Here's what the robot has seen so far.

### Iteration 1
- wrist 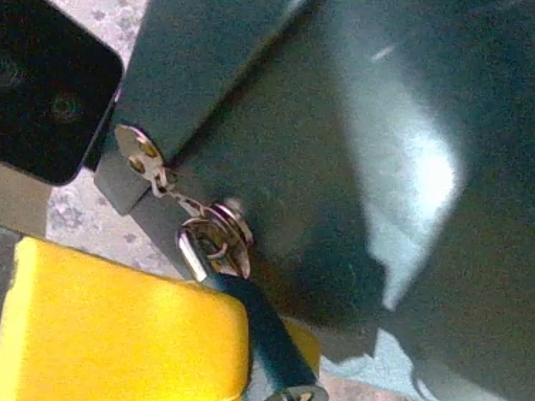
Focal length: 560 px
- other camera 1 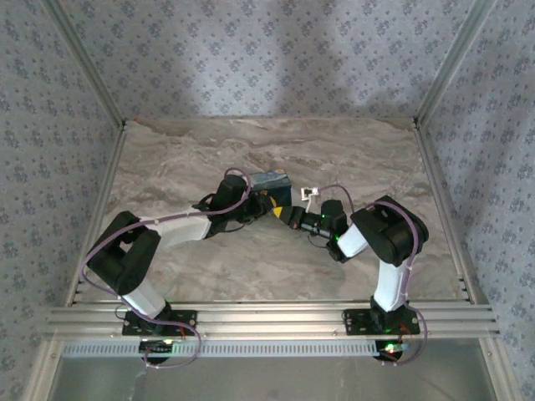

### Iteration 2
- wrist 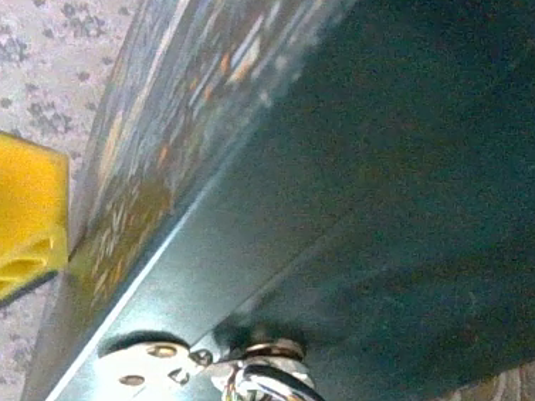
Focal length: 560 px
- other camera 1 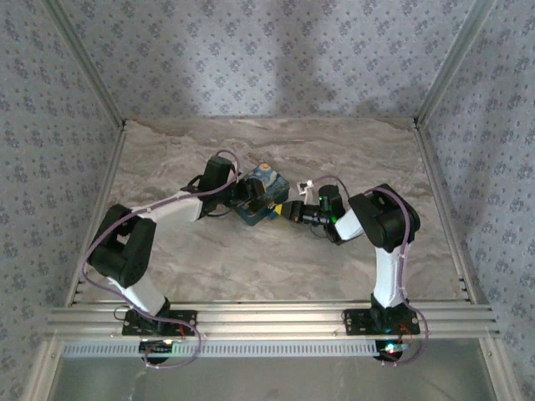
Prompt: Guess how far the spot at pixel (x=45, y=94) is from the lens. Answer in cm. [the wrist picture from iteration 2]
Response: 65.7

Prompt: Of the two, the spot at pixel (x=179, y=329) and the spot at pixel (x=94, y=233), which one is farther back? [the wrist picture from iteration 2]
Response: spot at pixel (x=94, y=233)

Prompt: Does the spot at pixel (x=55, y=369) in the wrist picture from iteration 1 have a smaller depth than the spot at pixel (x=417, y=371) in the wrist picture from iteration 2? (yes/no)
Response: yes

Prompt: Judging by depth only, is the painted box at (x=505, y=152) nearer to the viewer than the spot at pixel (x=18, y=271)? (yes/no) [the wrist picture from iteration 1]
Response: yes

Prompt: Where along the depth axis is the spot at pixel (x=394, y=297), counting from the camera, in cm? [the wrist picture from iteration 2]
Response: 7.8

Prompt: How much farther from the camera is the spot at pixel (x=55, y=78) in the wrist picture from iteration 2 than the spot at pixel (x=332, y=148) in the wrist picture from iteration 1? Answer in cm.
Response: 59.2

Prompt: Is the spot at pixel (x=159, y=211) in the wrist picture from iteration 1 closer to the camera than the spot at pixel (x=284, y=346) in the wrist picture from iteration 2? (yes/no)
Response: no

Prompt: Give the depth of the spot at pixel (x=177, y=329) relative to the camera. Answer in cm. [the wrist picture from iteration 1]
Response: 8.5

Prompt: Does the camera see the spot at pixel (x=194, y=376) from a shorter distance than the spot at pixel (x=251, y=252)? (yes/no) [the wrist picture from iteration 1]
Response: yes

